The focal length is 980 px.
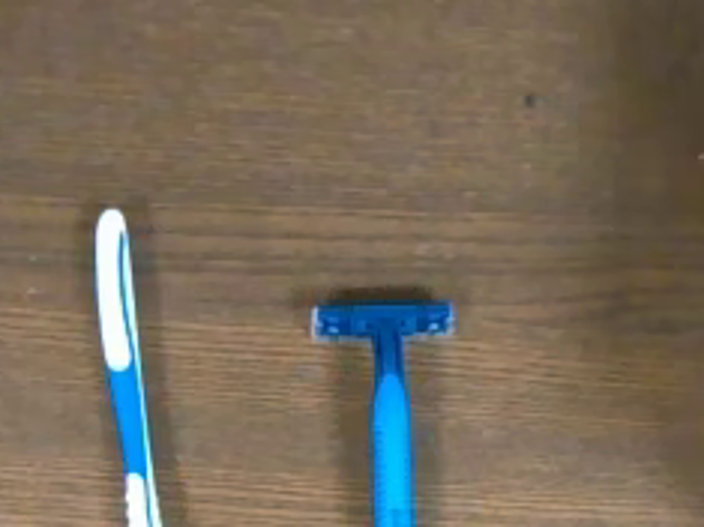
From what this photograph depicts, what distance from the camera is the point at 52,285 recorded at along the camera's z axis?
11.85 inches

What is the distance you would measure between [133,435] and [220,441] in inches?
1.03

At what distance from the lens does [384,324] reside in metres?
0.293

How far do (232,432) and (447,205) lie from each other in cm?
9.9

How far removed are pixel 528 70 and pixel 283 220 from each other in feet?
0.314

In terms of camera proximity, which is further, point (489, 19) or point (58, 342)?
point (489, 19)

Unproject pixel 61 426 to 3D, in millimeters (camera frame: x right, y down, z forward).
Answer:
(-87, 49, 291)

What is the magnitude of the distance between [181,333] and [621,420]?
0.140m

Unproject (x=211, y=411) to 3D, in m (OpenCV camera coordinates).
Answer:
(-0.043, 0.045, 0.295)

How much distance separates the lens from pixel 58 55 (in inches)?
12.52

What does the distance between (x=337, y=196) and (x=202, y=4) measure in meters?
0.077

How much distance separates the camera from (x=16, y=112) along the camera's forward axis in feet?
1.026

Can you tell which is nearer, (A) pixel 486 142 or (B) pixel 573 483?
(B) pixel 573 483

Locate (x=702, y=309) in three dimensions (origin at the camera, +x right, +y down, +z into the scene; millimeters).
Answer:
(114, 15, 311)

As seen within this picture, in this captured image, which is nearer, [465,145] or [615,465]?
[615,465]

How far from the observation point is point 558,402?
0.301 m

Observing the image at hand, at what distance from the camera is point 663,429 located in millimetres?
301

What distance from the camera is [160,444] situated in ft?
0.958

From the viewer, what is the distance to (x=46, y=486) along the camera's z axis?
28.7 centimetres

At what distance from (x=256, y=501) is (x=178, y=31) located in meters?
0.152

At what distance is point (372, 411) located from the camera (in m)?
0.285
